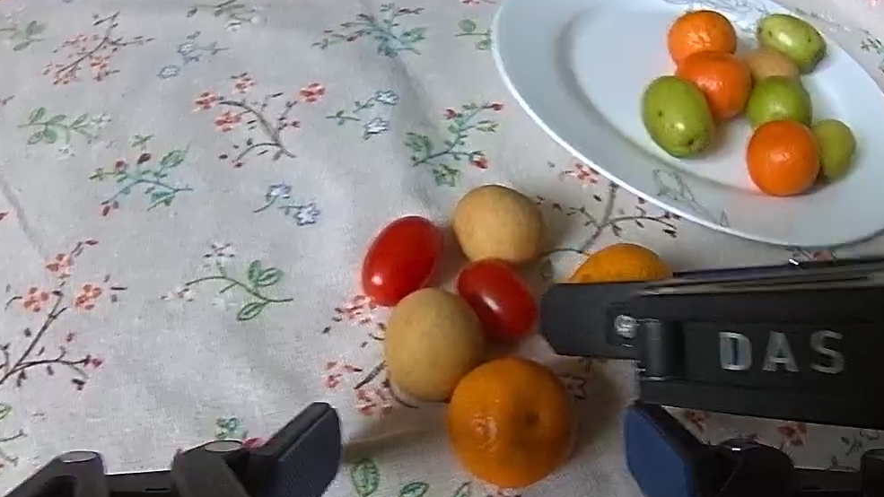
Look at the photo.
- So how far is the white plate seen at column 578, row 36 from the floral cloth seen at column 129, row 181, in centimetres? No need to be exact. Format: JSON
- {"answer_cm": 20}
- So how far is the small orange seen at column 509, row 416 from the red cherry tomato seen at column 398, row 262, in centimetres? No need to be exact. Format: JSON
- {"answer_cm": 6}
- How wide is the small orange seen at column 509, row 416, so I know how far to open the claw, in centimetres? No need to be exact. Format: JSON
- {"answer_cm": 3}
